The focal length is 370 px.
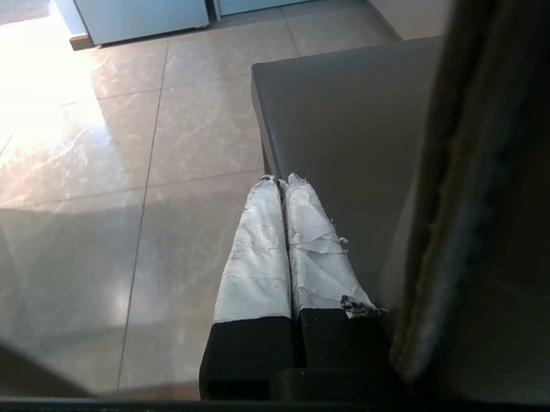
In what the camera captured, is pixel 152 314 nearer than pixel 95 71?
Yes

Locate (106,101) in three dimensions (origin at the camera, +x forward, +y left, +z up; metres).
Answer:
(1.611, 0.758, 0.470)

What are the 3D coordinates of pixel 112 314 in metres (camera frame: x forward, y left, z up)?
(0.892, 0.408, -0.271)

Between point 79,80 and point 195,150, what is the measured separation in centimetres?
92.2

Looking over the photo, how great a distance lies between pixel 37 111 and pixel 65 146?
382 millimetres

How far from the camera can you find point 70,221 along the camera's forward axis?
3.694 ft

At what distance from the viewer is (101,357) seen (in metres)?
0.818

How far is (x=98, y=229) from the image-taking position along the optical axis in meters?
1.090

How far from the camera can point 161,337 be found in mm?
844

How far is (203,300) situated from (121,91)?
120.4cm

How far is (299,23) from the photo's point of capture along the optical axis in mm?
1963

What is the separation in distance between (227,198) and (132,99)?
0.810 metres

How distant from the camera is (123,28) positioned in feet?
6.097

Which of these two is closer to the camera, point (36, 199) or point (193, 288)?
point (193, 288)

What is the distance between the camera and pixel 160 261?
3.257 ft

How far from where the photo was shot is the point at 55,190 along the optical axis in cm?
123.0

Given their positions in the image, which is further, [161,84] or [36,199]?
[161,84]

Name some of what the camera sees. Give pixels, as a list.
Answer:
- seat (348, 115)
